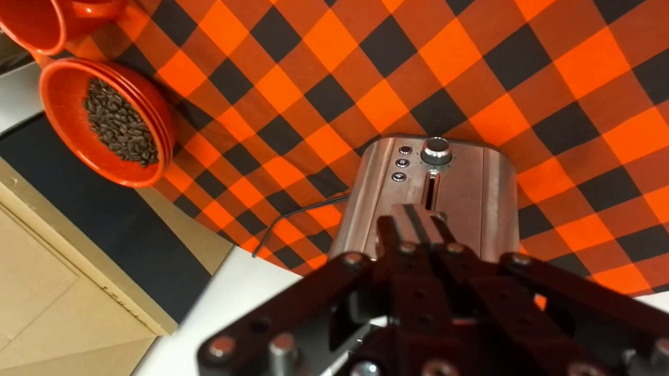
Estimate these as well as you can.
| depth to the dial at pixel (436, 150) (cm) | 34.3 |
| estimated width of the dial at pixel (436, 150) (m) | 0.026 |
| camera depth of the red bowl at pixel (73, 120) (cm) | 48.6 |
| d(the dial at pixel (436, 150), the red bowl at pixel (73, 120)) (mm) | 448 |
